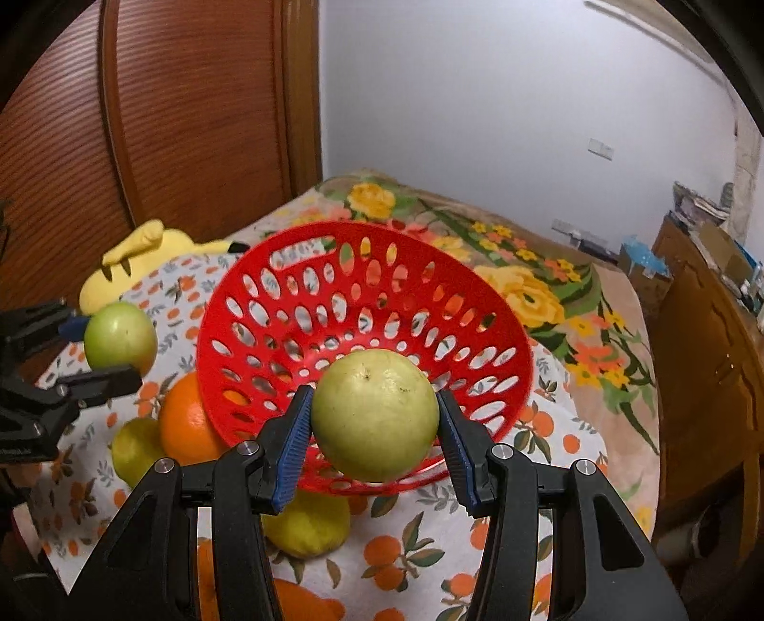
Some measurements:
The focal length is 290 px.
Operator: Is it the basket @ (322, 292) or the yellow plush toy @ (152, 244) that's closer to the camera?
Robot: The closer one is the basket.
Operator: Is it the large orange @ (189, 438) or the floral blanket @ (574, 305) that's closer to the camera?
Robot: The closer one is the large orange.
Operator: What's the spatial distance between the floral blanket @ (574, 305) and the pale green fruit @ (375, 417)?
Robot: Looks like 933 millimetres.
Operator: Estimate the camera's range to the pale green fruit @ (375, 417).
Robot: That's 88 millimetres.
